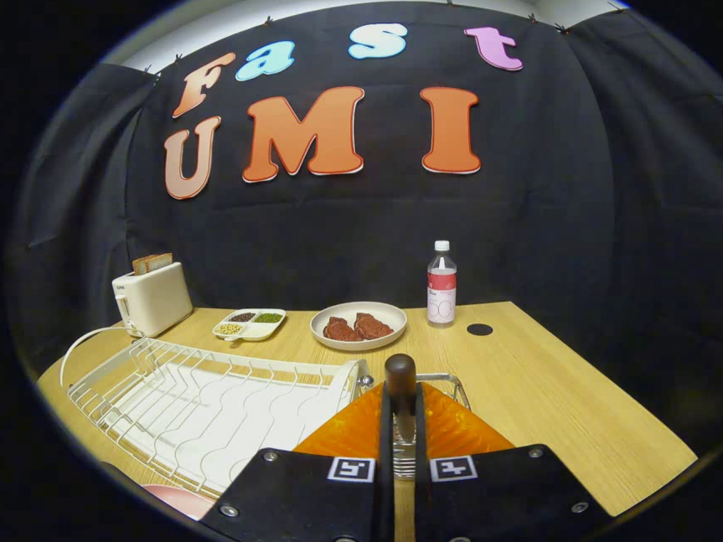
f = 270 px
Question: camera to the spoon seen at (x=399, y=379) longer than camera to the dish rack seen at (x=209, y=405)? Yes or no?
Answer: no

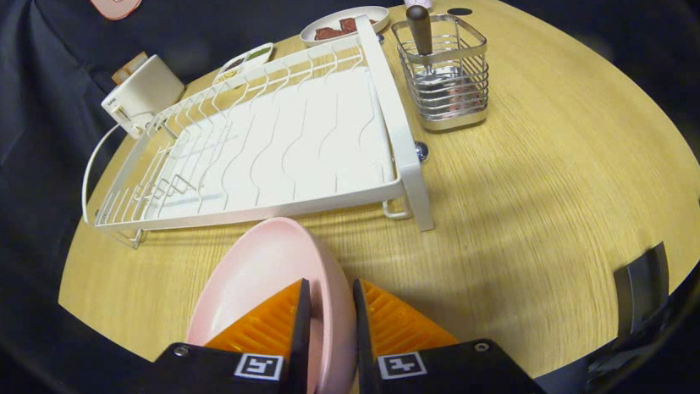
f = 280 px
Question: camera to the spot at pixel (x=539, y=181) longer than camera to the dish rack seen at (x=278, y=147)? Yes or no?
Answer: no

